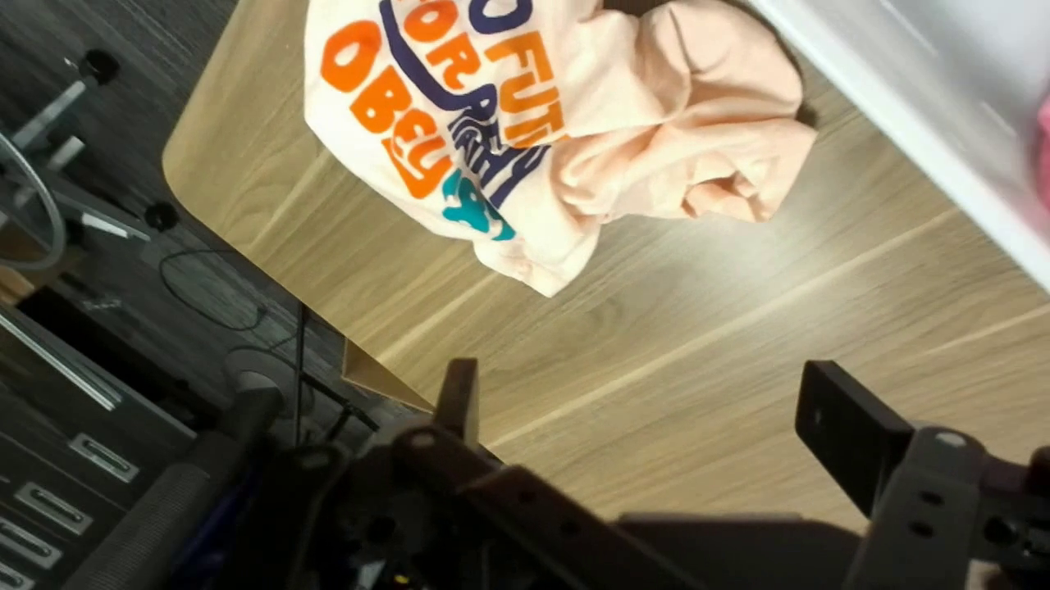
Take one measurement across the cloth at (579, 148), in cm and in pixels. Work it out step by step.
Actual size ≈ 32.2 cm
Opposite edges: (328, 148), (810, 148)
Size in the image = 810 − 328 = 482 px
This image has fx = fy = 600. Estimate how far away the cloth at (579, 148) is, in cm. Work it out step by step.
Distance = focal length × actual size ÷ size in the image = 600 × 32.2 ÷ 482 = 40.1 cm
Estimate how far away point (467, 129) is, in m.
0.38
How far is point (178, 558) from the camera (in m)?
1.65
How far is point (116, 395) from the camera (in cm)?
204.7
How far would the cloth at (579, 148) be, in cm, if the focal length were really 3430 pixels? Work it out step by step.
Distance = focal length × actual size ÷ size in the image = 3430 × 32.2 ÷ 482 = 229.1 cm
